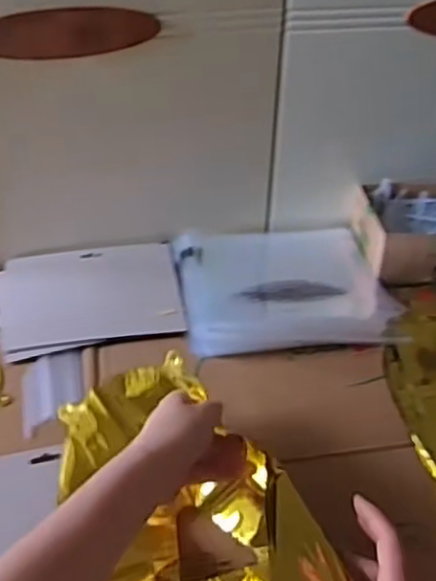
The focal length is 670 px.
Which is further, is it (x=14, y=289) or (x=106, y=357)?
(x=14, y=289)

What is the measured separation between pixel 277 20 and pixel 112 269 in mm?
345

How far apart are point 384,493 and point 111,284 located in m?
0.395

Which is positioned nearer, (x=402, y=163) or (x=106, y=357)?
(x=106, y=357)

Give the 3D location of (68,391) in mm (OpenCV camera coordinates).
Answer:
(-152, 102, 673)

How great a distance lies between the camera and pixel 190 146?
81.8 centimetres

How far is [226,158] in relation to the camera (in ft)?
2.715

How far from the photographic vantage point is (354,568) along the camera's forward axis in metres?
0.510

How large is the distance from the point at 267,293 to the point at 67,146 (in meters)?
0.296

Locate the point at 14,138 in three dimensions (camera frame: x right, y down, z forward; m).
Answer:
(-0.238, -0.179, 0.780)

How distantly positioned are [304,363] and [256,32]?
1.192 feet

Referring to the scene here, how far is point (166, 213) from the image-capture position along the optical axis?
0.864 m

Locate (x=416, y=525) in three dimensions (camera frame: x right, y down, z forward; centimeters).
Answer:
(17.0, 20.3, 58.3)

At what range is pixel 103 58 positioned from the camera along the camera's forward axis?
74.3 centimetres

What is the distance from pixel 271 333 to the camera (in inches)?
29.12

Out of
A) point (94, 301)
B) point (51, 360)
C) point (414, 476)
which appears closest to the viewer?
point (414, 476)

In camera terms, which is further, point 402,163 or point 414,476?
point 402,163

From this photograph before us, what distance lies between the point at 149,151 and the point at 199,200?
9.0cm

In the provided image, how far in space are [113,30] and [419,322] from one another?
18.28 inches

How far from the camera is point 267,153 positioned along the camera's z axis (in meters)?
0.833

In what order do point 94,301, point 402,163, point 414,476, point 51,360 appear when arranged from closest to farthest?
point 414,476
point 51,360
point 94,301
point 402,163

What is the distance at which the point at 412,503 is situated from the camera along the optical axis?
0.599 metres

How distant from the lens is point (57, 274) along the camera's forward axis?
0.827 metres
